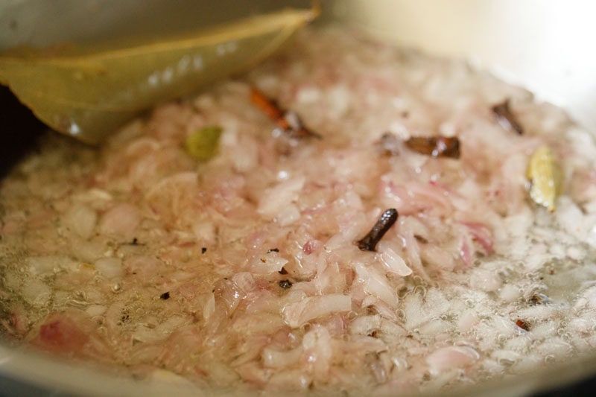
[INFO] the clove near (x=378, y=230) aperture needed (m): 0.004
[INFO] camera range to the clove near (x=378, y=230) (m): 0.206
